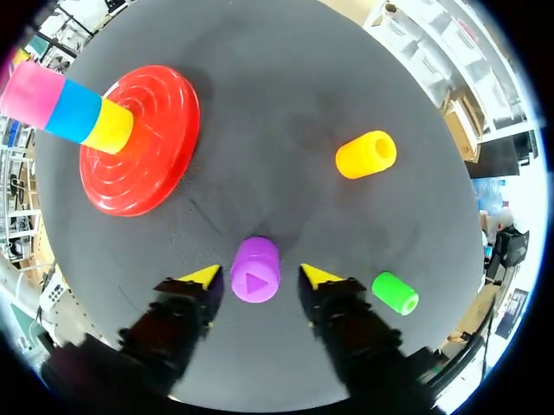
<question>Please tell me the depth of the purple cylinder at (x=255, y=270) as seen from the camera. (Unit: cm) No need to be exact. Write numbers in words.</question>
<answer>ten centimetres</answer>
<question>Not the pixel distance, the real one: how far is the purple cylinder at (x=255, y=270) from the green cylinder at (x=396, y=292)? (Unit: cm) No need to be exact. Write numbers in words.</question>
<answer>thirteen centimetres</answer>
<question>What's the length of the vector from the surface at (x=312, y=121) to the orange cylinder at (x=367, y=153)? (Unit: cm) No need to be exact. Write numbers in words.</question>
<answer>seven centimetres</answer>
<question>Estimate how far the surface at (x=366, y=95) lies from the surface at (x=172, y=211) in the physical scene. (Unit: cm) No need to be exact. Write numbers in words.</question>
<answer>twenty-three centimetres</answer>
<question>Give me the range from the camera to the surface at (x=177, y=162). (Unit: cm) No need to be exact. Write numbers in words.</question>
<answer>fourteen centimetres</answer>
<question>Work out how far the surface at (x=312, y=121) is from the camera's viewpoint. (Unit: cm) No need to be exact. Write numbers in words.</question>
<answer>fifteen centimetres</answer>
